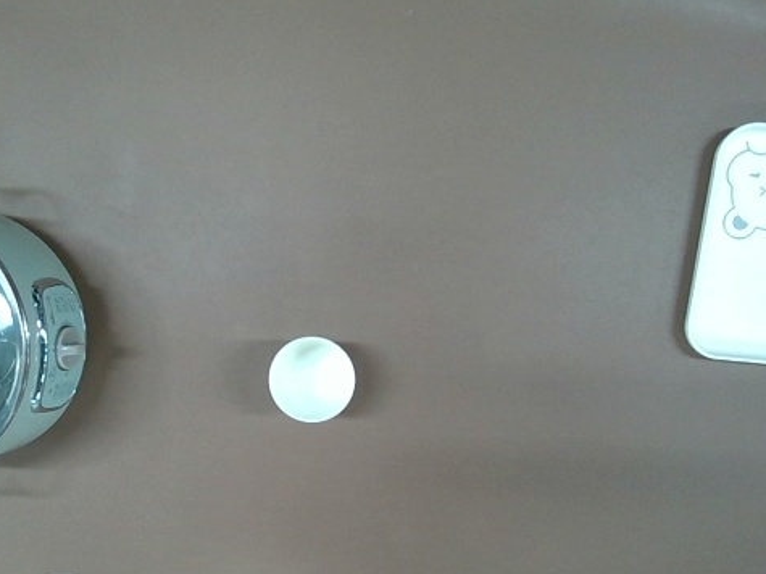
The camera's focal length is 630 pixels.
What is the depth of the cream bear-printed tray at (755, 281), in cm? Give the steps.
Physical span ≈ 22.2 cm
Edges: (751, 124), (751, 361)
Span in pixels = 361 − 124 = 237 px
Distance from the camera = focal length × physical span ÷ span in pixels = 630 × 22.2 ÷ 237 = 59.0 cm
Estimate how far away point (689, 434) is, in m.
0.623
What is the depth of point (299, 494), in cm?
65.8
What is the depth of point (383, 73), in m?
0.598
